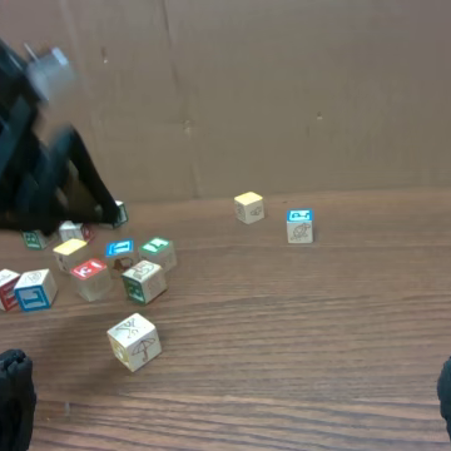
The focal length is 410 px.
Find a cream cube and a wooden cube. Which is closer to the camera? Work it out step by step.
Cream cube: at (301, 217), depth ≈ 48.0 cm
Wooden cube: at (144, 281), depth ≈ 40.6 cm
Compare the depths: 40.6 < 48.0
Closer to the camera: wooden cube
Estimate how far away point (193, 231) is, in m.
0.553
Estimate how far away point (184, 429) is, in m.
0.284
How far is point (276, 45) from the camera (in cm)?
53.9
